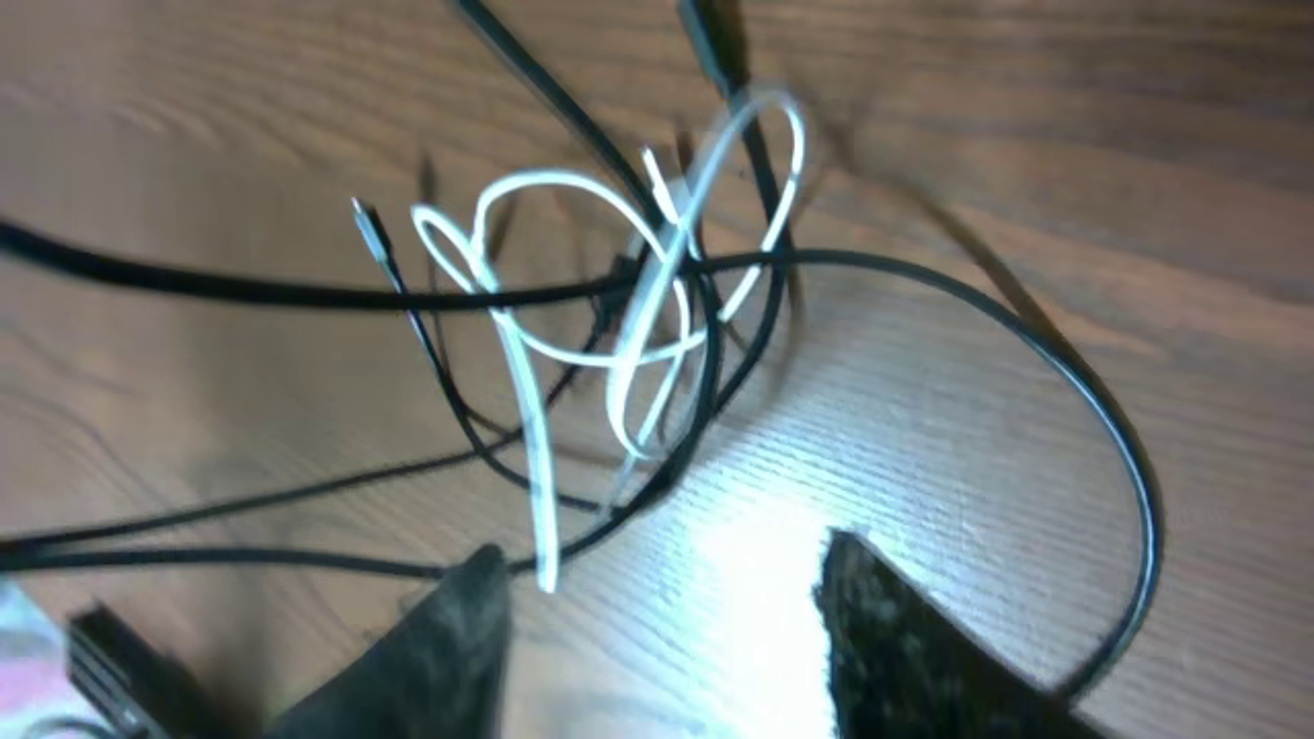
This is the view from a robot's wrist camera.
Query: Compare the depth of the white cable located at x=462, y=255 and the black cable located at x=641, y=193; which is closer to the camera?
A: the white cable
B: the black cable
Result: B: the black cable
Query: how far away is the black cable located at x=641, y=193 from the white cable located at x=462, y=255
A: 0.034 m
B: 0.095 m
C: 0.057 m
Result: B: 0.095 m
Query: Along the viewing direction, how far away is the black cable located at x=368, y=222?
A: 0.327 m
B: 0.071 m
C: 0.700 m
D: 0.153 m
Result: A: 0.327 m
